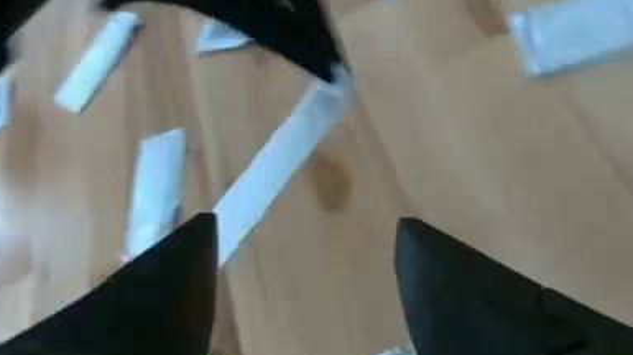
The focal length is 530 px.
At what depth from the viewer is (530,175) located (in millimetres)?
237

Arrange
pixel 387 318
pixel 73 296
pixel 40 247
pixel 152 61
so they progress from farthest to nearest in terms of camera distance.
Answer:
pixel 152 61
pixel 40 247
pixel 73 296
pixel 387 318

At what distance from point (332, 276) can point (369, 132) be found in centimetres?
7.7

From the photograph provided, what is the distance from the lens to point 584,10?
0.859ft

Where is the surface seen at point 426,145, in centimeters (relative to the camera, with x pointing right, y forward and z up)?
(5.2, 26.1, 1.6)

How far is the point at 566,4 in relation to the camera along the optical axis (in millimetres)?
267

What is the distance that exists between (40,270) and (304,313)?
18.2cm

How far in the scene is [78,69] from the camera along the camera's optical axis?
40.0 cm

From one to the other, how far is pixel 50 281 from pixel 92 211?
4.9 centimetres

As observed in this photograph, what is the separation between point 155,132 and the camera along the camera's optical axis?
336mm

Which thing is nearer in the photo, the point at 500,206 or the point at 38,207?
the point at 500,206

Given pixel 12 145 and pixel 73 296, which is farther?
pixel 12 145

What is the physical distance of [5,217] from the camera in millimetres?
354

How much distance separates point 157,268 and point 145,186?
25.3 centimetres

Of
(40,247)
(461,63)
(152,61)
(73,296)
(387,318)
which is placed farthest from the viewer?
(152,61)

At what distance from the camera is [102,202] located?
1.066ft

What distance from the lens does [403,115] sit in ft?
0.897

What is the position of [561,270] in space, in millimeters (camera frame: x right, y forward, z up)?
(94, 216, -36)

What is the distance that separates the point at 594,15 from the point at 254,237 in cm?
19.6

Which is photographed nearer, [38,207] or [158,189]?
[158,189]

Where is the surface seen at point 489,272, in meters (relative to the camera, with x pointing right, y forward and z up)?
(0.026, 0.084, -0.014)

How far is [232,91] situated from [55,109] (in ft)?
0.527

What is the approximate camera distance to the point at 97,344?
5.7 cm
